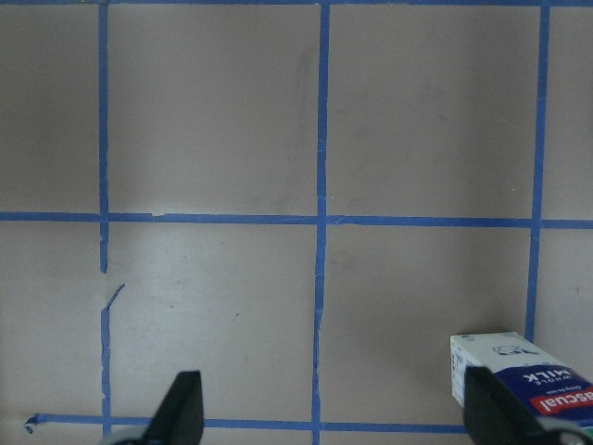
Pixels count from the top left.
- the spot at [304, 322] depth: 489 mm
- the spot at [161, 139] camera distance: 478 mm
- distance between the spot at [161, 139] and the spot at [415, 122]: 280 mm
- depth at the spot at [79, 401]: 501 mm
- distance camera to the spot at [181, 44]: 470 mm
